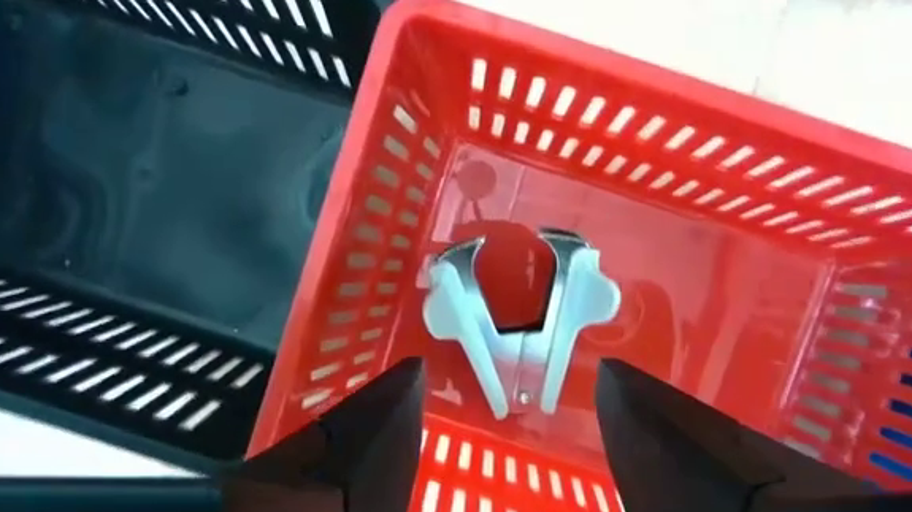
Query: In this wrist-cam shot, is the black basket seen at x=145, y=143 on the left or the right side of the fingers?
Result: left
Query: What's the along-axis gap between the gripper tips and the black basket seen at x=145, y=143, in inches?
Result: 2.7
Query: Is moving up or moving down in the wrist cam view what aims the gripper at the black basket seen at x=145, y=143?
Result: up
